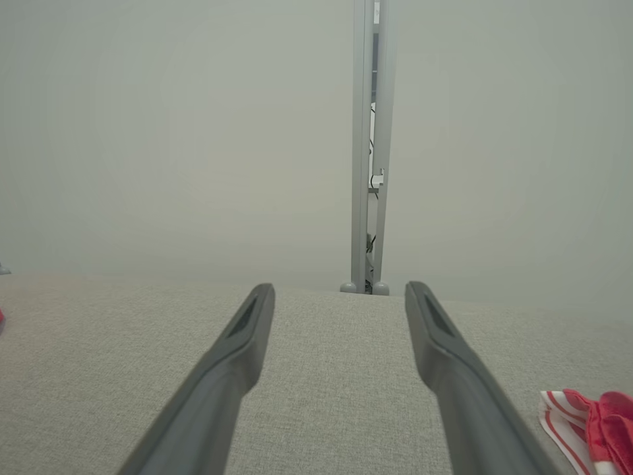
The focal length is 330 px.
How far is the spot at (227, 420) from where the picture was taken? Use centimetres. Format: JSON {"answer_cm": 6.7}
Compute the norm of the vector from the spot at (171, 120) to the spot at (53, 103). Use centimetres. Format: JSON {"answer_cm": 26.6}
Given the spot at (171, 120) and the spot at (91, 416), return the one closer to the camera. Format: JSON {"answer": "spot at (91, 416)"}
